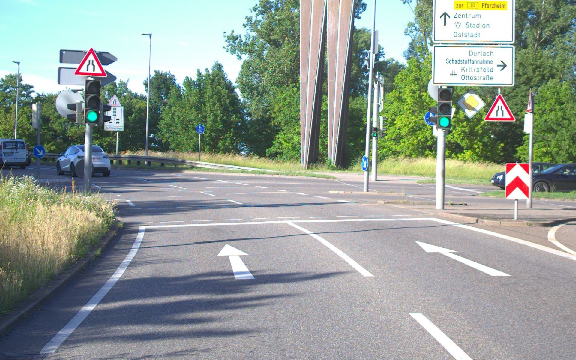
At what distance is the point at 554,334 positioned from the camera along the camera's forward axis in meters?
9.10

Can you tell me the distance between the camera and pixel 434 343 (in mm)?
8485

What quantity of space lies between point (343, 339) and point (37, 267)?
4.52m

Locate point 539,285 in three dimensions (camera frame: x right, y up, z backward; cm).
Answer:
(307, -131, -1244)

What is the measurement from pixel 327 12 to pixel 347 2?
5.19 ft

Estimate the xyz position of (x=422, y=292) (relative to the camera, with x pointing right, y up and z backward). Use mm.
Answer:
(1537, -1302, -11575)

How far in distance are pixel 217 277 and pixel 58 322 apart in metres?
3.72

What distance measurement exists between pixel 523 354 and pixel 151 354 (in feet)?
9.60

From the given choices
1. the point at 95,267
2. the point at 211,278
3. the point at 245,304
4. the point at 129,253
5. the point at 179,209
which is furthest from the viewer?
the point at 179,209

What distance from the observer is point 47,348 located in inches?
328

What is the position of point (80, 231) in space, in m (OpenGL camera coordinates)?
(-2.91, -0.77, -14.57)

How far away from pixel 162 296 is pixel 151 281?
1261 millimetres

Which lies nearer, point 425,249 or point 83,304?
point 83,304

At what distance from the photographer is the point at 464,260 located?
15.0m

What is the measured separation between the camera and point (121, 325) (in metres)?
9.45

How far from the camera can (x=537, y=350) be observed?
8.30m

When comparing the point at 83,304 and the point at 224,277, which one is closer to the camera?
the point at 83,304

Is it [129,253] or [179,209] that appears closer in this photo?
[129,253]

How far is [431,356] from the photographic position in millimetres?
7971

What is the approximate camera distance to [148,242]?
18520 mm

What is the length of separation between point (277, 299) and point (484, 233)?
9.51 metres

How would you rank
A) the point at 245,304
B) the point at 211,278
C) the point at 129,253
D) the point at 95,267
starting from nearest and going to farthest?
the point at 245,304
the point at 211,278
the point at 95,267
the point at 129,253

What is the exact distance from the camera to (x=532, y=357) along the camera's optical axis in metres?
8.09
